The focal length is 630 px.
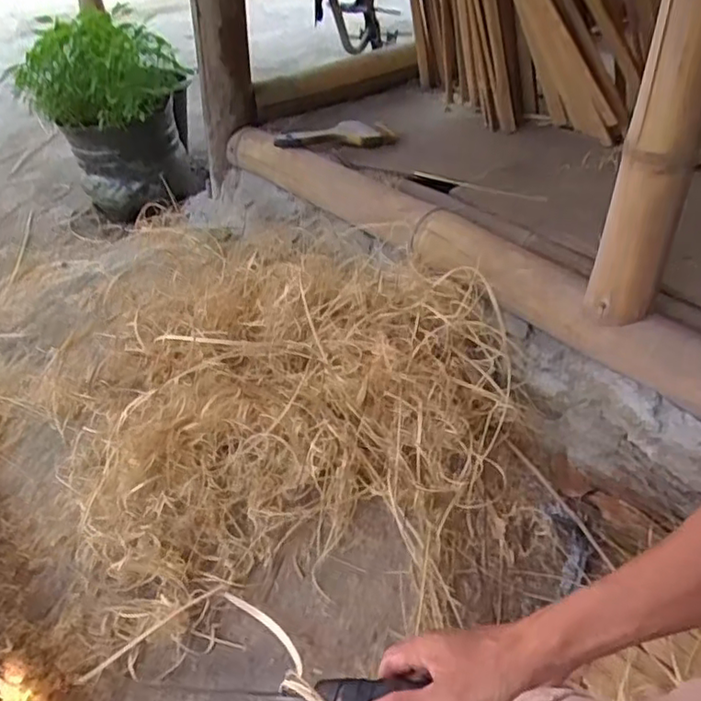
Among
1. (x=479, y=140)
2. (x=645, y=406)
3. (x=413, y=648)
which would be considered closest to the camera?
(x=413, y=648)

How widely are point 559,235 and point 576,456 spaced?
0.298 meters

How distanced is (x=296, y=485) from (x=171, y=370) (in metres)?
0.252

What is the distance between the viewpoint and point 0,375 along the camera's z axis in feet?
2.923

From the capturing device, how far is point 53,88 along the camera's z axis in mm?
1143

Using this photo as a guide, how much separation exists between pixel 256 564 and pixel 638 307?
1.649 feet

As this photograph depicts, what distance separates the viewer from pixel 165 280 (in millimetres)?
924

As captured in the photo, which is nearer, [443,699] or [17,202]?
[443,699]

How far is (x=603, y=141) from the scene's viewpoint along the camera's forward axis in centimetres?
107.0

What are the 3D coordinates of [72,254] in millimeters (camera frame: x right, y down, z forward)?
(-551, -191, 1242)

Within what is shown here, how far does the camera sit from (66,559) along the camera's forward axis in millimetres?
672

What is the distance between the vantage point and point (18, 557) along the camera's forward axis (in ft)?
2.205

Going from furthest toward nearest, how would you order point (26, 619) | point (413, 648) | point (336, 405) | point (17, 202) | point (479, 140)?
1. point (17, 202)
2. point (479, 140)
3. point (336, 405)
4. point (26, 619)
5. point (413, 648)

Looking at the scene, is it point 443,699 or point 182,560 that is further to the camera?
point 182,560

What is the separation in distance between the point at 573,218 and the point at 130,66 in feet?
2.894

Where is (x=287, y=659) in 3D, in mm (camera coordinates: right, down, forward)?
(-60, 293, 592)

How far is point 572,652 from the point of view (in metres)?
0.414

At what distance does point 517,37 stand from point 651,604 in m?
0.927

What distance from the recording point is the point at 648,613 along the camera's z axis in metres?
0.399

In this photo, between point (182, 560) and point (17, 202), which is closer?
point (182, 560)

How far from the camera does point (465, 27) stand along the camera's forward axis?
1.129m

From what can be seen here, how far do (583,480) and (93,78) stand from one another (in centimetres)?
101.9

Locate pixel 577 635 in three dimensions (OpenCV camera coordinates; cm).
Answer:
(14.9, 18.7, 41.3)
